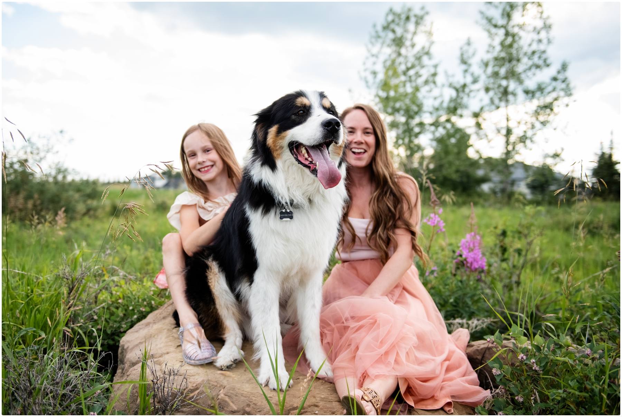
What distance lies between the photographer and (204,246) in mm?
2881

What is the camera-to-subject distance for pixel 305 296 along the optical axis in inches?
99.6

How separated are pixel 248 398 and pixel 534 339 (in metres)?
1.66

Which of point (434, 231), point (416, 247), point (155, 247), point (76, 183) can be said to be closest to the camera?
point (416, 247)

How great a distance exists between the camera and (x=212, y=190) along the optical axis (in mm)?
3416

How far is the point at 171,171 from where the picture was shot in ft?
7.29

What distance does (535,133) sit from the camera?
1416cm

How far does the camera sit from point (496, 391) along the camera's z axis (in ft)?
6.96

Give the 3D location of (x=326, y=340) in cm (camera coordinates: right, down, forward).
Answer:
(11, 91, 256)

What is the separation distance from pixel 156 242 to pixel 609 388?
533 cm

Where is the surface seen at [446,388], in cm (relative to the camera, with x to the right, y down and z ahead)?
(83, 110, 227)

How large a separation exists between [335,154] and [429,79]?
48.5ft

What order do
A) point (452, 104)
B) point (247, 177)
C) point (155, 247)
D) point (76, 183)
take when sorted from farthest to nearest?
point (452, 104)
point (76, 183)
point (155, 247)
point (247, 177)

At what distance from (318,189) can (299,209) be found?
0.19 metres

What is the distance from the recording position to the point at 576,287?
355 cm

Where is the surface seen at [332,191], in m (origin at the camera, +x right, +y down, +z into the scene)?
(0.15, -0.12, 2.53)

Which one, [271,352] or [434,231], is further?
[434,231]

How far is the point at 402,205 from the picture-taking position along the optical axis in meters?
3.13

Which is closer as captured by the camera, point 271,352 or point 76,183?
point 271,352

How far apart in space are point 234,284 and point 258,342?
458 millimetres

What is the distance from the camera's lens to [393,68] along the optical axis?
15328 mm

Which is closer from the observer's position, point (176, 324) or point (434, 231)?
point (176, 324)

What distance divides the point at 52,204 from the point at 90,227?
2.64 feet
